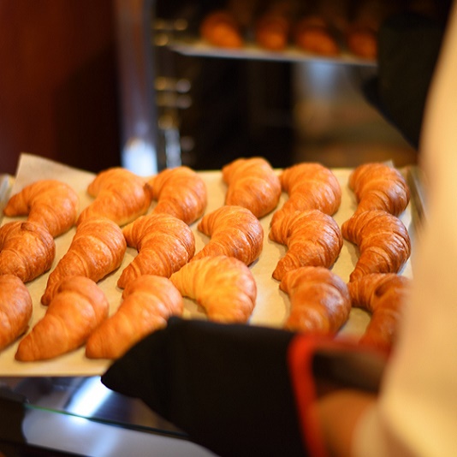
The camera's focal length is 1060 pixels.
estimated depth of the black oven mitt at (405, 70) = 174.8 centimetres.
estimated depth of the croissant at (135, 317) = 113.7 centimetres.
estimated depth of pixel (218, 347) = 99.0 centimetres.
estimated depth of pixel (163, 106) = 216.8 centimetres.
